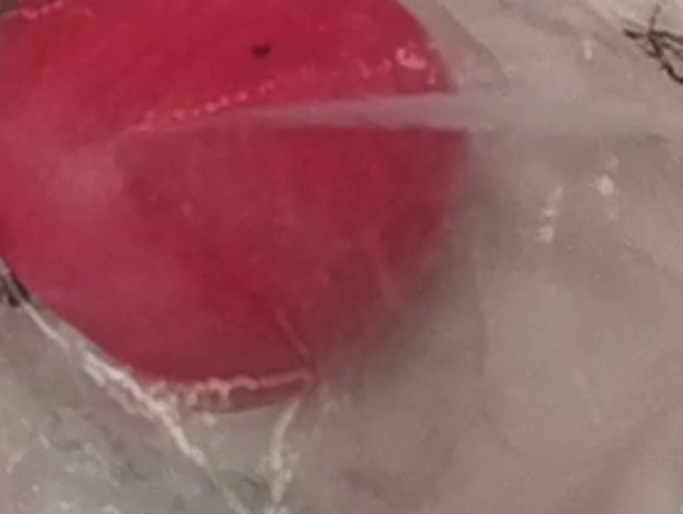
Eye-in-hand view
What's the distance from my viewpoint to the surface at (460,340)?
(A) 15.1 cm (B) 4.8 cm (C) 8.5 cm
A
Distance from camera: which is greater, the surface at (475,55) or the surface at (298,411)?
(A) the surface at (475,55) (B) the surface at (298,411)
A
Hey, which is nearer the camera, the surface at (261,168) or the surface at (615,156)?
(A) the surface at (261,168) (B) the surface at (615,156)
A
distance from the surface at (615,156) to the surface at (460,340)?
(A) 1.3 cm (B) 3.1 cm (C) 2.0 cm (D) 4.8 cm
D
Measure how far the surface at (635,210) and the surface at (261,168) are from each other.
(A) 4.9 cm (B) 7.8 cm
B
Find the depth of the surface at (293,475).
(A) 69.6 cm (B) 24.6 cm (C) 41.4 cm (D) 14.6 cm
D
